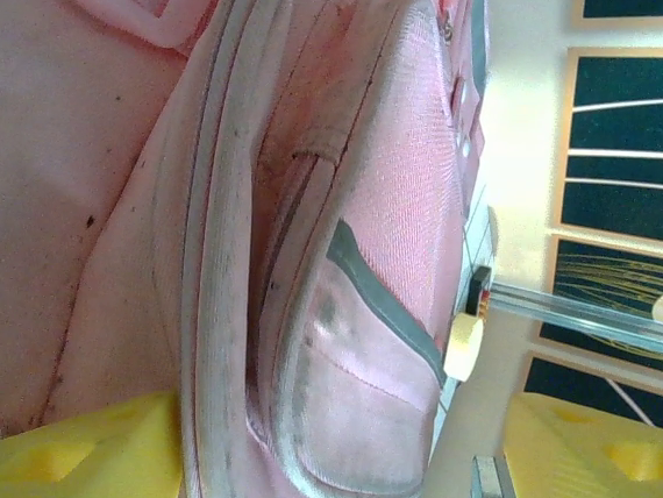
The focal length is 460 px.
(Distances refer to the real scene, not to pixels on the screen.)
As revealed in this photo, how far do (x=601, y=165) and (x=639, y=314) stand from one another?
0.41 meters

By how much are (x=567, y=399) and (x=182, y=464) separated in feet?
3.02

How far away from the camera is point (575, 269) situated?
2.614 feet

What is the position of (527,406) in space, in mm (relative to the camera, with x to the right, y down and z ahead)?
(35, 28, 81)

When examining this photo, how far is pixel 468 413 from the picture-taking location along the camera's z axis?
871 mm

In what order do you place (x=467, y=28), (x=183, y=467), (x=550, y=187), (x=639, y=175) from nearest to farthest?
(x=183, y=467)
(x=467, y=28)
(x=639, y=175)
(x=550, y=187)

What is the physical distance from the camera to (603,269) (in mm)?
760

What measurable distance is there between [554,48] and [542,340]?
2.023 feet

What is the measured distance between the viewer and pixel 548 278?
0.86m

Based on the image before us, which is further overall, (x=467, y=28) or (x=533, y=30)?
(x=533, y=30)

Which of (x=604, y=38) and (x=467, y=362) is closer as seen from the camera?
(x=604, y=38)

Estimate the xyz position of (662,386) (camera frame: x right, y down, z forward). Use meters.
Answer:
(0.590, 0.246, 0.805)

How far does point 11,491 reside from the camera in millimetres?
56

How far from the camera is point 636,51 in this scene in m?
0.43

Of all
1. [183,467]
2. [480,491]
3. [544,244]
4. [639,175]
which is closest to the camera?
[183,467]

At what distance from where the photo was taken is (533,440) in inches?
3.07

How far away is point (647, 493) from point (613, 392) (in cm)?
93.1

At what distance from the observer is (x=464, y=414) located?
0.87 metres

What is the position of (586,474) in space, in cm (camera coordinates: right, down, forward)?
(3.5, 3.1, 6.3)

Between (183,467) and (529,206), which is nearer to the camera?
(183,467)

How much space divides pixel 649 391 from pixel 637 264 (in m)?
0.26

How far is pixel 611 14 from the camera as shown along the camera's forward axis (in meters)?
0.42

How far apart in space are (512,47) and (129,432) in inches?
21.06
